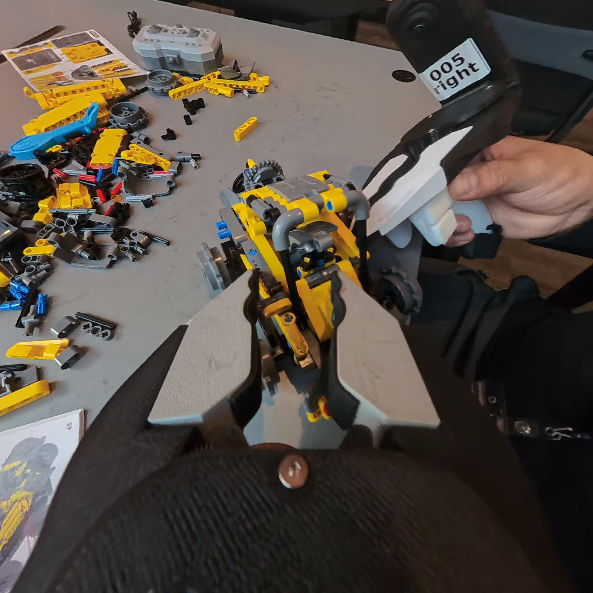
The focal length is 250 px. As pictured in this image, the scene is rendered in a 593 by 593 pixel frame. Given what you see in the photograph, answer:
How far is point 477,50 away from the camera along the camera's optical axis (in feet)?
0.549

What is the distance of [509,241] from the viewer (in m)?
1.097

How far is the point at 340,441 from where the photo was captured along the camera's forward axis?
0.523 feet

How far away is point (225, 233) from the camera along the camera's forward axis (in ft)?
0.548

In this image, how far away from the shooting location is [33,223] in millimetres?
215

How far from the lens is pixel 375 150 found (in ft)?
0.953

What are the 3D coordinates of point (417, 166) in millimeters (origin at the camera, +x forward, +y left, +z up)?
(165, -80, 86)

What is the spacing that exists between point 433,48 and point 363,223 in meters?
0.150

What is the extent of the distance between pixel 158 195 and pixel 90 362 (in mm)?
160

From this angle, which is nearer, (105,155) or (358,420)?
(358,420)

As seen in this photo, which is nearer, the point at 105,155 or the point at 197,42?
the point at 105,155

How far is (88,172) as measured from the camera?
248 mm

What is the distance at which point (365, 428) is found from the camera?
6.0 centimetres

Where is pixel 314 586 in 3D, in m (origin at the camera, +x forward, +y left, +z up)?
(0.037, -0.003, -0.043)

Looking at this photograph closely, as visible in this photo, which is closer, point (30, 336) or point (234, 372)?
point (234, 372)

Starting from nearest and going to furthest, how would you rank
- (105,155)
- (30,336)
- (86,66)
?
1. (30,336)
2. (105,155)
3. (86,66)

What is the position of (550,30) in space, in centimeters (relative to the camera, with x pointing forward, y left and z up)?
(64.8, -66.1, 69.2)

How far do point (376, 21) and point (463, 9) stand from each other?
1.137ft

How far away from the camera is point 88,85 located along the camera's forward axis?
0.954 feet

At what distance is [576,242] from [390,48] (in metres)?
0.415

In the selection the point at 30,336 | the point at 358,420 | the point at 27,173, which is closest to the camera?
the point at 358,420

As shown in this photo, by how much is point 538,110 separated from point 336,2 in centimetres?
80.2

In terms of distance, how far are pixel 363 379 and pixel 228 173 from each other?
0.261m
